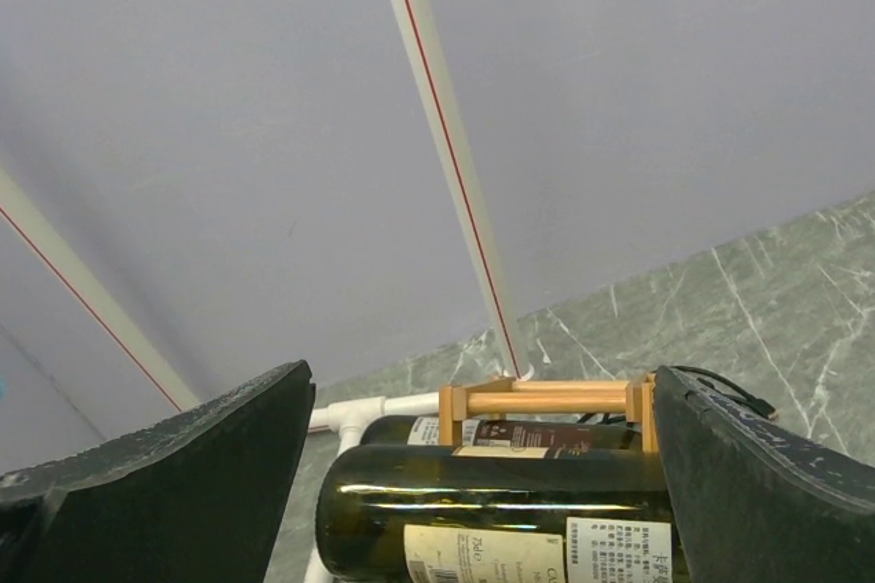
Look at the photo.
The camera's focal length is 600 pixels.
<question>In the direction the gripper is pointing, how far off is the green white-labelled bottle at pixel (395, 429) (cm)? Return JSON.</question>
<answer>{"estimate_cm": 11.3}</answer>
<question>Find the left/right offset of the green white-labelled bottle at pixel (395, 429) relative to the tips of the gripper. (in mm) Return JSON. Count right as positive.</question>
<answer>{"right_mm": -70}</answer>
